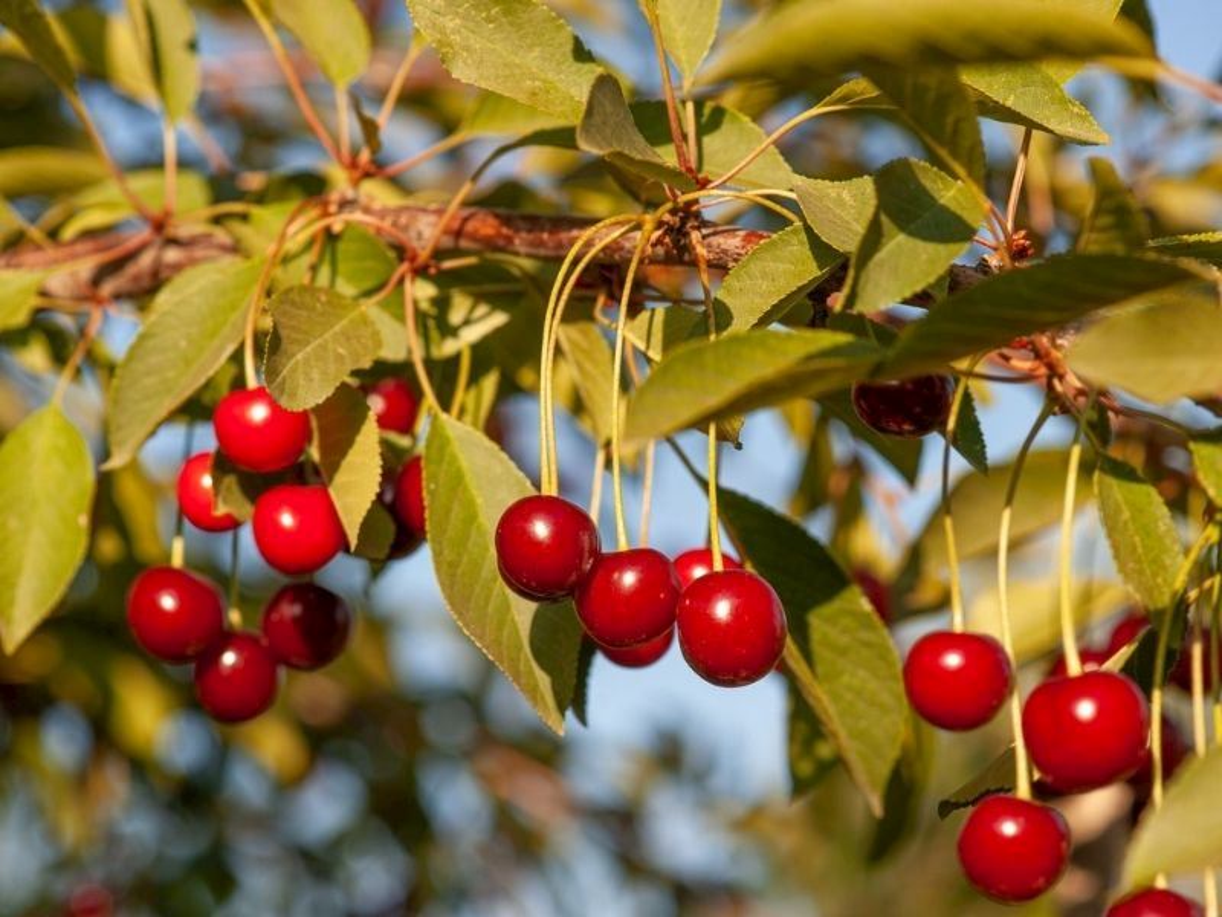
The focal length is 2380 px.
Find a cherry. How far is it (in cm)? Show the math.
Pixel: (730, 627)
Opposite edges: (718, 573), (744, 683)
Span in pixels = √((744 - 718)² + (683 - 573)²) = 113 px
Physical span ≈ 1.7 cm
Distance from the camera = focal length · physical span / span in pixels = 2380 · 1.7 / 113 = 35.8 cm
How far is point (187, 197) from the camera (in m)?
0.541
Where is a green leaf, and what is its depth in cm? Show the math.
Pixel: (477, 572)
Opposite edges: (434, 419), (559, 731)
Span in pixels = √((559 - 434)² + (731 - 419)²) = 336 px
Physical span ≈ 5.9 cm
Distance from the camera = focal length · physical span / span in pixels = 2380 · 5.9 / 336 = 41.8 cm
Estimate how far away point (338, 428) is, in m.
0.430
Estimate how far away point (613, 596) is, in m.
0.372
